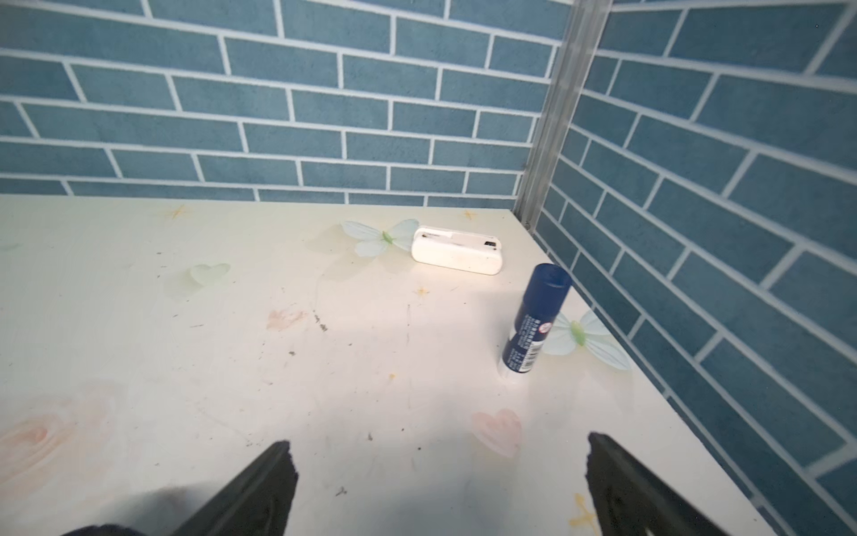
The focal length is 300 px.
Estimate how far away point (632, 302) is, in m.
0.356
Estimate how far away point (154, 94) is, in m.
0.355
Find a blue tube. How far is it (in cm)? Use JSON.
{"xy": [549, 285], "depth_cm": 19.6}
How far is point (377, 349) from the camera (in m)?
0.255
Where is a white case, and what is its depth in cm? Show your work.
Location: (459, 250)
Endpoints: (413, 241), (501, 257)
Size in the image = sqrt((501 - 413)**2 + (257 - 241)**2) = 89 px
Actual size ~ 10.4 cm
Depth = focal length * actual size / size in the image = 300 * 10.4 / 89 = 35.1 cm
